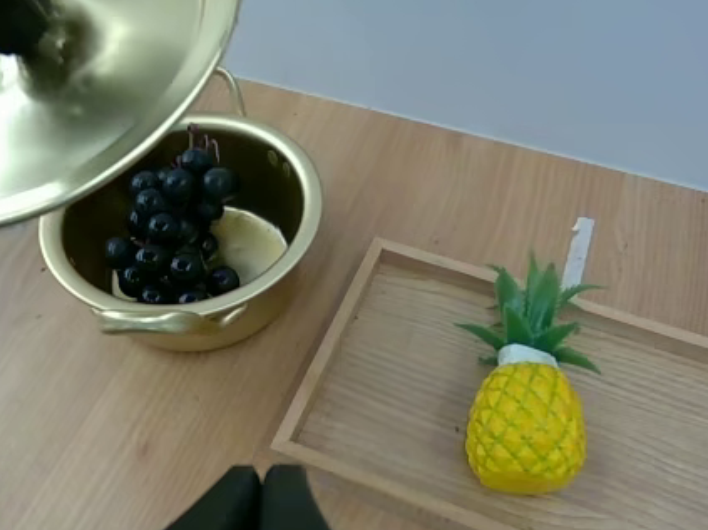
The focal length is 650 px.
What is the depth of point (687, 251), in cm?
44.3
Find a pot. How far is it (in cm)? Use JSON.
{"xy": [268, 228], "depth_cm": 44.6}
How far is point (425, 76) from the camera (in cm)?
48.8
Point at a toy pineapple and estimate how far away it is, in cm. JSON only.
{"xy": [524, 428], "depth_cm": 30.3}
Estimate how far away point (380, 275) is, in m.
0.425
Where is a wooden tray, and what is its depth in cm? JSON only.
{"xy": [673, 524], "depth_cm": 33.3}
